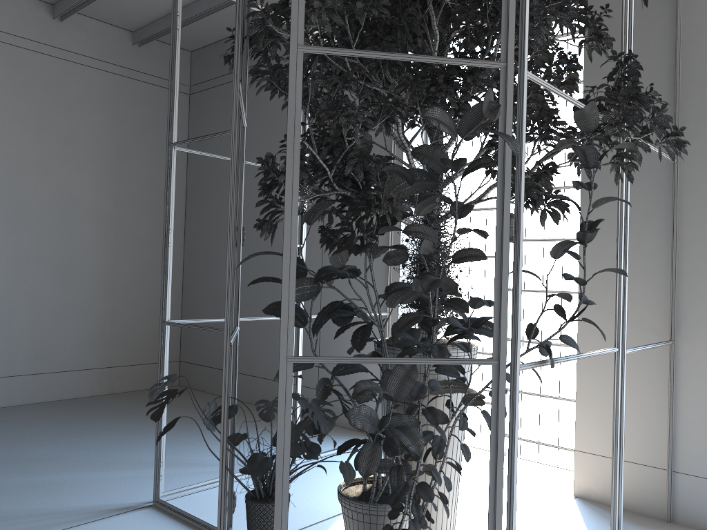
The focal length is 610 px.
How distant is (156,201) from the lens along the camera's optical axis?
761 centimetres

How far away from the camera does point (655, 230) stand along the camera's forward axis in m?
3.93

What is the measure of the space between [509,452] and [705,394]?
2.12m

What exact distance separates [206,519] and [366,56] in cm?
281

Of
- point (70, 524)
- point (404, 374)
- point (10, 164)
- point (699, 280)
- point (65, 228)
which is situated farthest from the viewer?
point (65, 228)

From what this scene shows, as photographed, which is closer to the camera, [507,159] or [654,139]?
[507,159]

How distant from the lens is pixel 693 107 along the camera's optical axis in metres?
3.80

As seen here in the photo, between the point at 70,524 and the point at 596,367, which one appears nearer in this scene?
the point at 70,524

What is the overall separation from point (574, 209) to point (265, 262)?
3380 millimetres

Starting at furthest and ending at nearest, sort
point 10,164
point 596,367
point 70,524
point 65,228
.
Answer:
point 65,228, point 10,164, point 596,367, point 70,524

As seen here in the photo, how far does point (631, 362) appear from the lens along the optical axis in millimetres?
3996

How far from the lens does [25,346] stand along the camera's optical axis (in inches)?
256

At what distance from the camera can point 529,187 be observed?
2.93m

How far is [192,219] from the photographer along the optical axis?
7794 millimetres

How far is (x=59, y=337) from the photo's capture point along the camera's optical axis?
675 centimetres

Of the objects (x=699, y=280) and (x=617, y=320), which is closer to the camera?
(x=617, y=320)

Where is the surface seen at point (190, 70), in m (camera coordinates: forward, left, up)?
(7.95, 2.12, 2.53)

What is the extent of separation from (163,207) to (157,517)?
188 inches

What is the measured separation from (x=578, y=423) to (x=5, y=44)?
650 cm

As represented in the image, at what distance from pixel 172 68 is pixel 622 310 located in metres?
3.01

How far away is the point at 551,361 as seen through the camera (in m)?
2.40

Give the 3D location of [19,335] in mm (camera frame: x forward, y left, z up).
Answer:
(6449, 3516, -745)

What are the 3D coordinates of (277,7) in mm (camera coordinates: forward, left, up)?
(3067, 382, 1292)
